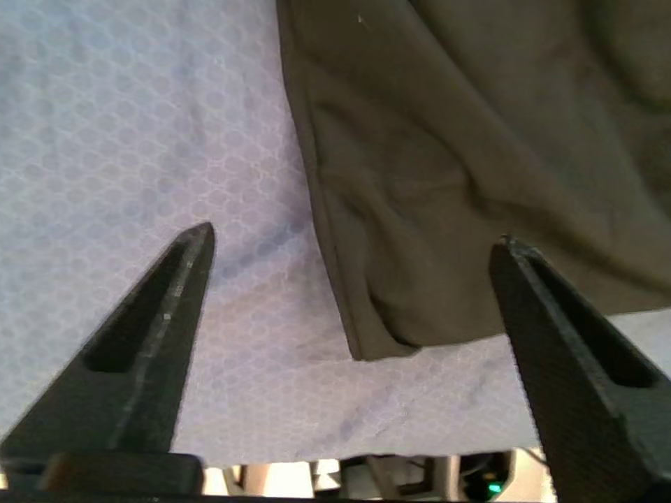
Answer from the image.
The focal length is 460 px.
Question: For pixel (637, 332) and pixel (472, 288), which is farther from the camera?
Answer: Pixel (637, 332)

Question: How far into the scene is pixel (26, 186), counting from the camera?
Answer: About 162 millimetres

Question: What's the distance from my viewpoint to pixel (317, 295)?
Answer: About 192 millimetres

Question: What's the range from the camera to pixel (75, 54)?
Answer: About 152 millimetres

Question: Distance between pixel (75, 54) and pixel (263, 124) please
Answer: About 67 millimetres

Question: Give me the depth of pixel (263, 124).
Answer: About 168 millimetres

